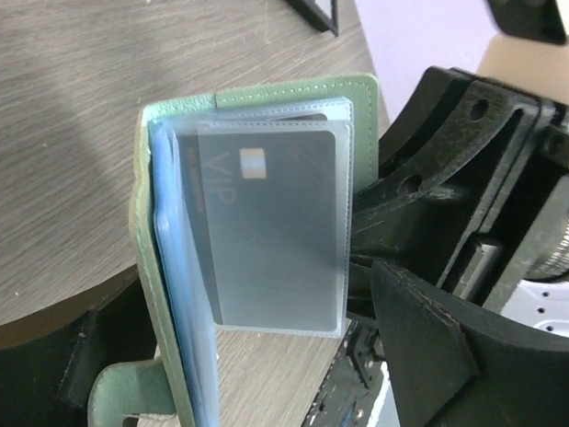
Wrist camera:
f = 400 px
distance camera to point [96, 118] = 23 cm.
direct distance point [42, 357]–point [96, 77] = 21 cm.
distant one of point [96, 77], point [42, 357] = Point [96, 77].
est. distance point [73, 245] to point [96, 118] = 8 cm.
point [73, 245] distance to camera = 22 cm.
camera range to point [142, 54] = 27 cm.
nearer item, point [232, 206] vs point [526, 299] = Point [232, 206].
